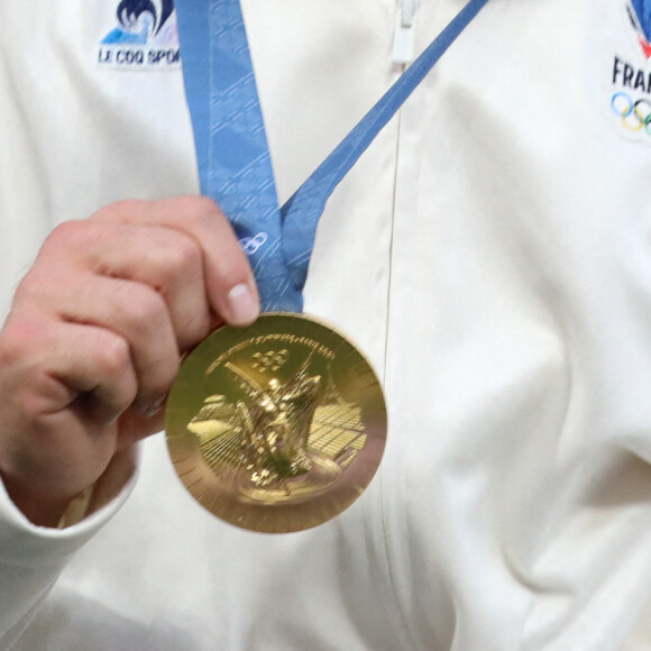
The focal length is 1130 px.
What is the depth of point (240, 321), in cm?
42.4
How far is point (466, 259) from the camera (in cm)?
53.5
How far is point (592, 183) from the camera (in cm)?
52.3
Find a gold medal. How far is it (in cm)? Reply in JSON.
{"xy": [275, 423], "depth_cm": 43.9}
